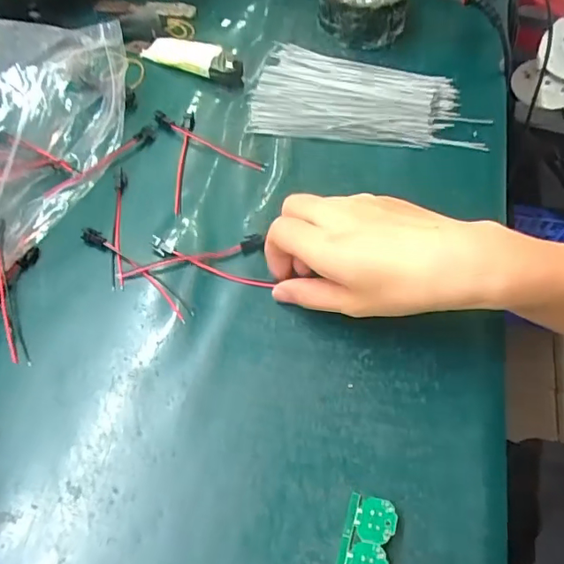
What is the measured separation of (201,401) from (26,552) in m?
0.114

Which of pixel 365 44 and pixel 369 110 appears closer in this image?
pixel 369 110

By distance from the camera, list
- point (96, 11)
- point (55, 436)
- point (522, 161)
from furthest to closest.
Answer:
point (522, 161)
point (96, 11)
point (55, 436)

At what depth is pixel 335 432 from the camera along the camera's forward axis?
294mm

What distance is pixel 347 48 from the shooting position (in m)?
0.467

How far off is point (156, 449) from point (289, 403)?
80 mm

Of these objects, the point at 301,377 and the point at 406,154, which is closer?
the point at 301,377

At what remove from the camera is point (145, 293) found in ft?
1.109

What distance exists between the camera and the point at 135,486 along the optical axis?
27.7 centimetres

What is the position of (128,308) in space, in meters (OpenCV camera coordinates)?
(-0.100, 0.018, 0.332)

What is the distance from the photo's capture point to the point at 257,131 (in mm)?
412

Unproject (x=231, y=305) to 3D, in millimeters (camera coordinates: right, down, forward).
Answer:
(-34, 15, 335)

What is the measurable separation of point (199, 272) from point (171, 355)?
0.061 metres

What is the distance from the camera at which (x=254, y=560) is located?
26.0cm

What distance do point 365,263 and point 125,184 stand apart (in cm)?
20.8

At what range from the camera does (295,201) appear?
0.321 m

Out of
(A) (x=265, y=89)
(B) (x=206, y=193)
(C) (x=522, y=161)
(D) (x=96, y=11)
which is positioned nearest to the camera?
(B) (x=206, y=193)

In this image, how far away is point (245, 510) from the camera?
0.271 m

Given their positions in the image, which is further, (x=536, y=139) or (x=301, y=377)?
(x=536, y=139)

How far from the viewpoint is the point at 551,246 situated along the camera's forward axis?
300 mm

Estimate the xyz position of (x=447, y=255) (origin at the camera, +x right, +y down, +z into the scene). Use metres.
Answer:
(0.087, -0.014, 0.267)

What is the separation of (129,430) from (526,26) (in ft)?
4.884

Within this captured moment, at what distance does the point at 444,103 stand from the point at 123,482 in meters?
0.363
